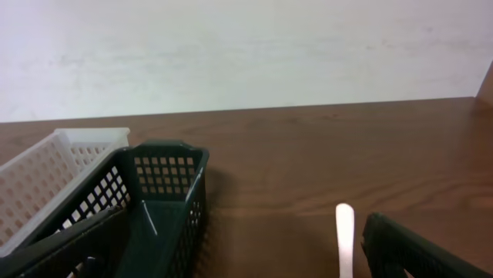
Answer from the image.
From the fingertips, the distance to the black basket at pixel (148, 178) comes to 276 mm.
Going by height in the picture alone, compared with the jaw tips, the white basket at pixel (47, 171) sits higher.
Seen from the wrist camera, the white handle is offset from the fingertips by 128 mm right.
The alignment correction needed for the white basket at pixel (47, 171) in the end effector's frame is 283 mm left and 119 mm down.
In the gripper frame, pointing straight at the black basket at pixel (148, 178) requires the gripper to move down.
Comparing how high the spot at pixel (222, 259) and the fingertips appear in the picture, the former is lower.
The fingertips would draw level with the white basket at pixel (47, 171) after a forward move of 228 mm.
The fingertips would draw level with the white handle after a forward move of 181 mm.
